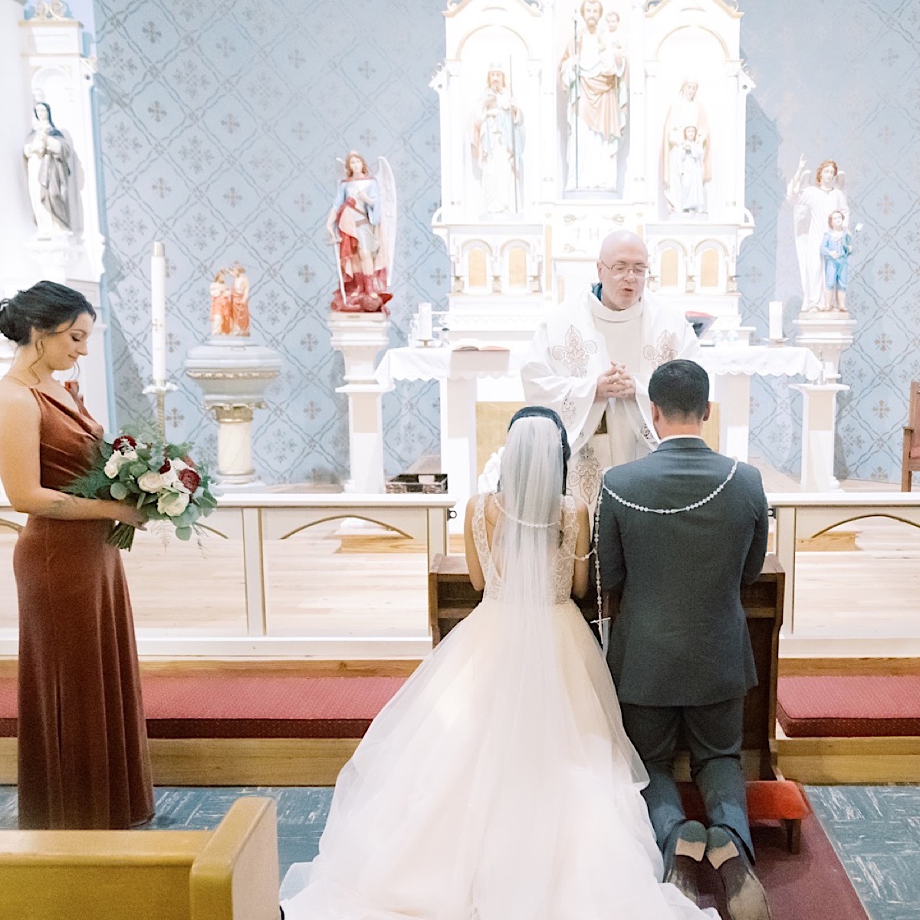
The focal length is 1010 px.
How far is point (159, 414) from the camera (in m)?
5.633
